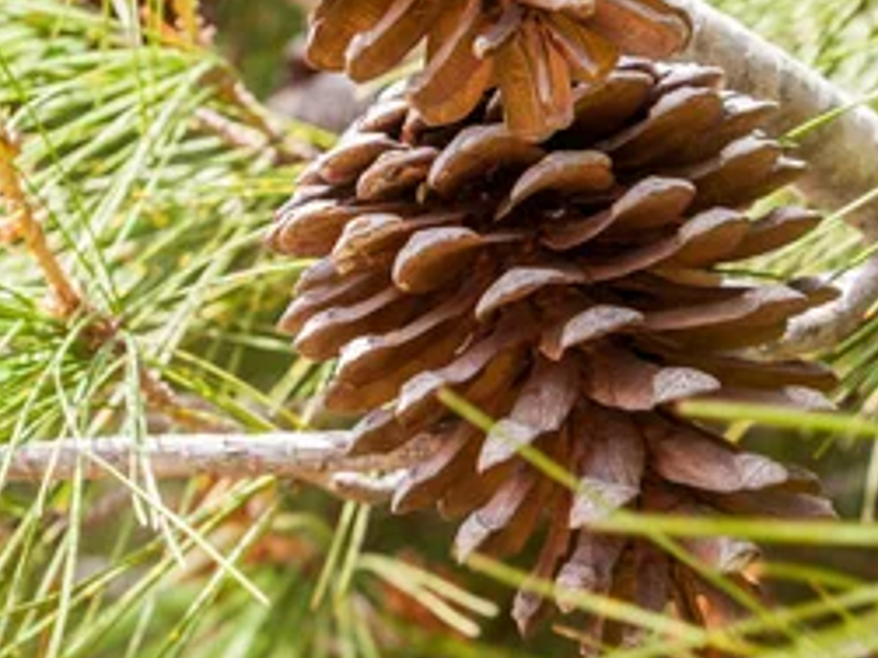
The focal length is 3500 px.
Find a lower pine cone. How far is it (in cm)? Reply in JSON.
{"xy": [564, 327], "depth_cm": 46.5}
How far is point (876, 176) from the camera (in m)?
0.501
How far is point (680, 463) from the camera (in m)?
0.461
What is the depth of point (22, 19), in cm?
65.6
